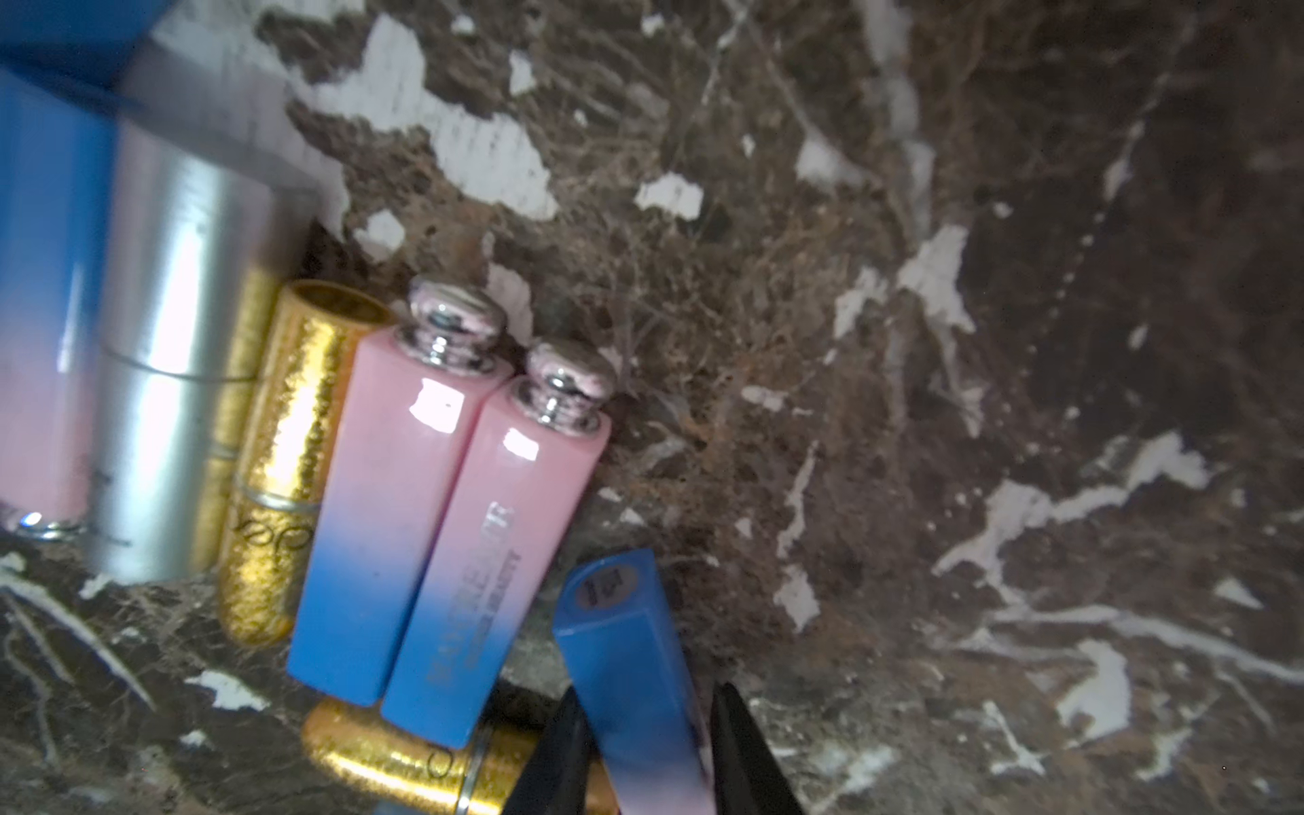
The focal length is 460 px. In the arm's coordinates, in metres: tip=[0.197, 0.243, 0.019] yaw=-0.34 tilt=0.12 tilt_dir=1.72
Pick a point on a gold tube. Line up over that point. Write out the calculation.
Gold tube: at (395, 761)
Going straight down, the gripper lands at: (650, 669)
Offset right in the image ≈ -0.056 m
Offset up in the image ≈ -0.024 m
Image right, in the arm's axes = (cos(yaw), sin(yaw)) = (cos(-0.34), sin(-0.34)) = (0.943, -0.333)
Image up, in the arm's axes = (-sin(yaw), cos(yaw)) = (0.333, 0.943)
Move = offset right × image right + offset up × image up = -0.056 × (0.943, -0.333) + (-0.024) × (0.333, 0.943) = (-0.061, -0.004) m
Target = tip + move = (0.197, 0.243) + (-0.061, -0.004) = (0.136, 0.239) m
Length of the move = √((-0.061)² + (-0.004)²) = 0.061 m
Lined up before the move (within 0.02 m)? 0.061 ≥ 0.02, so no
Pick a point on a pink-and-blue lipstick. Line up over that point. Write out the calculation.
Pink-and-blue lipstick: at (629, 656)
Going straight down, the gripper lands at: (650, 669)
Offset right in the image ≈ -0.003 m
Offset up in the image ≈ 0.013 m
Image right, in the arm's axes = (cos(yaw), sin(yaw)) = (cos(-0.34), sin(-0.34)) = (0.943, -0.333)
Image up, in the arm's axes = (-sin(yaw), cos(yaw)) = (0.333, 0.943)
Move = offset right × image right + offset up × image up = -0.003 × (0.943, -0.333) + 0.013 × (0.333, 0.943) = (0.002, 0.013) m
Target = tip + move = (0.197, 0.243) + (0.002, 0.013) = (0.199, 0.256) m
Length of the move = √(0.002² + 0.013²) = 0.013 m
Lined up before the move (within 0.02 m)? 0.013 < 0.02, so yes
